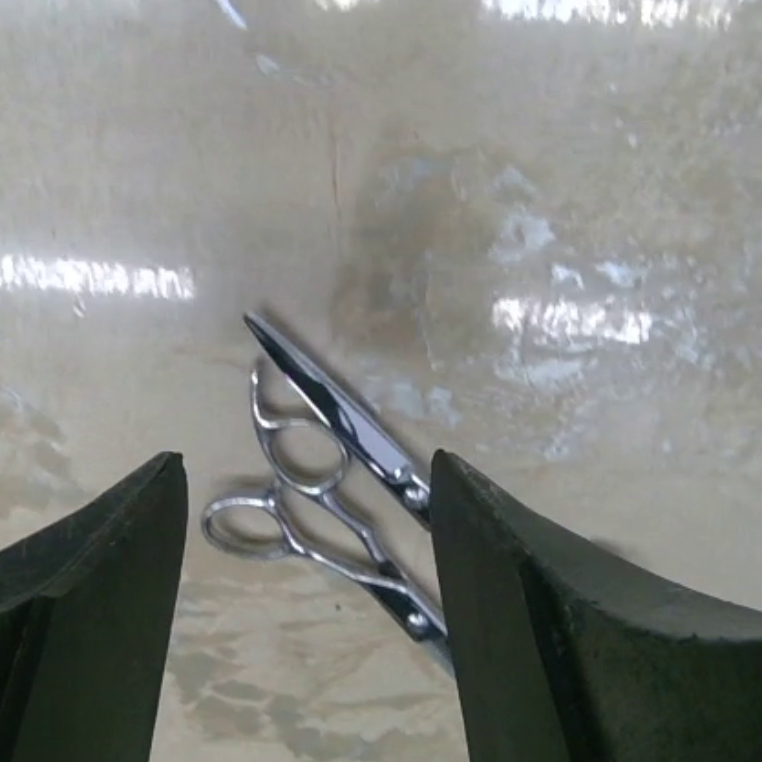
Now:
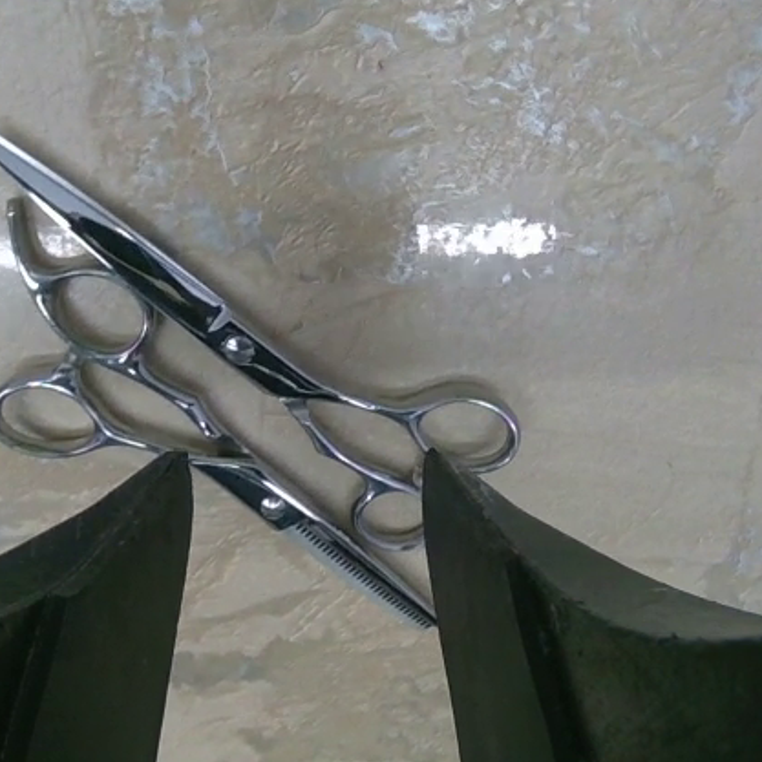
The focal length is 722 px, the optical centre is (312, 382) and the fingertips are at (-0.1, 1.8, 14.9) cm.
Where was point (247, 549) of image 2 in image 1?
[384, 650]
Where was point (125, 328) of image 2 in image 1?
[322, 464]
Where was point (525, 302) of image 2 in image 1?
[660, 489]
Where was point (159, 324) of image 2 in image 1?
[351, 466]
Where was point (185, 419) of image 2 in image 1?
[358, 543]
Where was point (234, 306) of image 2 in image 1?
[414, 460]
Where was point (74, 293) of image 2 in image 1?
[289, 435]
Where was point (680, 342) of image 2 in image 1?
out of view
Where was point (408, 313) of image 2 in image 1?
[558, 484]
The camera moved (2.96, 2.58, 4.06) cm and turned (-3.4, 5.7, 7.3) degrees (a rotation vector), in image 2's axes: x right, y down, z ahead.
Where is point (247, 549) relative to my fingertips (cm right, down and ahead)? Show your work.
Match in image 1: (384, 650)
Lens distortion: small
Corrected for the turn = (384, 650) rotated by (3.4, -5.7, -7.3) degrees = (341, 594)
Parallax in x = 341 - 247 = 94 px
Pixels from centre = 341 - 312 = 29 px
Depth = (focal length * move right - pixels from centre * move ahead) / parallax = (722 * 2.96 - 29 * 4.06) / 94 = (2137.12 - 117.74) / 94 = 2019.38 / 94 = 21.5 cm
Right of the camera = (x - centre x) * depth / focal length = (247 - 312) * 21.5 / 722 = -1.9 cm
Down from the camera = (y - centre y) * depth / focal length = (549 - 382) * 21.5 / 722 = 5.0 cm
From the fingertips = (right, down, depth) - fingertips = (-1.9, 5.0, 21.5) - (-0.1, 1.8, 14.9) = (-1.8, 3.2, 6.6) cm
Between the fingers? no
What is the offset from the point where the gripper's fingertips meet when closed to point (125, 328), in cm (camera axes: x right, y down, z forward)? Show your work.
Match in image 1: (322, 464)
Lens distortion: small
Corrected for the turn = (322, 464) rotated by (3.4, -5.7, -7.3) degrees = (258, 424)
Parallax in x = 258 - 125 = 133 px
Pixels from centre = 258 - 312 = -54 px
Depth = (focal length * move right - pixels from centre * move ahead) / parallax = (722 * 2.96 - (-54) * 4.06) / 133 = (2137.12 - (-219.24)) / 133 = 2356.36 / 133 = 17.7 cm
Right of the camera = (x - centre x) * depth / focal length = (125 - 312) * 17.7 / 722 = -4.6 cm
Down from the camera = (y - centre y) * depth / focal length = (328 - 382) * 17.7 / 722 = -1.3 cm
From the fingertips = (right, down, depth) - fingertips = (-4.6, -1.3, 17.7) - (-0.1, 1.8, 14.9) = (-4.5, -3.1, 2.8) cm
Between the fingers? no
